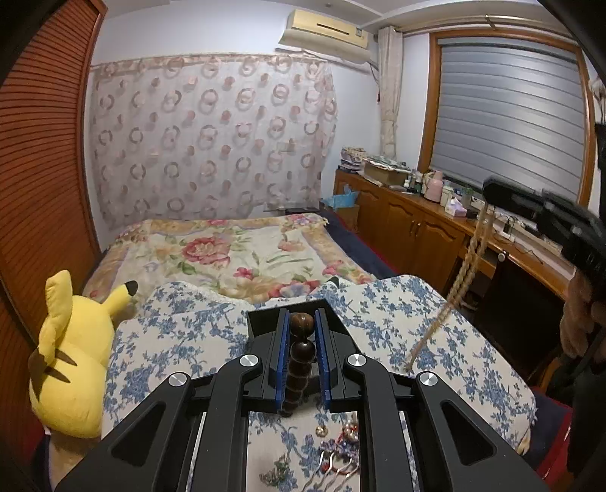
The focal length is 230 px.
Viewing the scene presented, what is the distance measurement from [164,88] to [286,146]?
1.275 m

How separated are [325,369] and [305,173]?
7.490 feet

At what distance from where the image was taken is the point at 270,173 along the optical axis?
208.1 cm

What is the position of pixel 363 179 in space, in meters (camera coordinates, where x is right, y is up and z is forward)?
(0.554, 0.709, 1.989)

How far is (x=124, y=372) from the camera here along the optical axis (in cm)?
24.4

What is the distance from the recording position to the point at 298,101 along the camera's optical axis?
180.5 centimetres

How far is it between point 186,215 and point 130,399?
6.582 ft

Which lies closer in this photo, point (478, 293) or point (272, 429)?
point (272, 429)

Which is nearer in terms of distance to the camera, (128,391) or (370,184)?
(128,391)

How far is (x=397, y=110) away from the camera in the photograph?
1.830 metres

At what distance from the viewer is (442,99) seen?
144.9 cm

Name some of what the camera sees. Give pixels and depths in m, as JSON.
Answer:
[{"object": "black box", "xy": [261, 317], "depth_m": 0.337}]

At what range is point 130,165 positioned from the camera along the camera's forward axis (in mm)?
1492

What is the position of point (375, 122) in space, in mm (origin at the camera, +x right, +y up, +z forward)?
(782, 1448, 2120)

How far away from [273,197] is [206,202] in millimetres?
649

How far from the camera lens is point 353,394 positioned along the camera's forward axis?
0.067 metres

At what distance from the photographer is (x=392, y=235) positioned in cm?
174.0

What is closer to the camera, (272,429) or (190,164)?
(272,429)
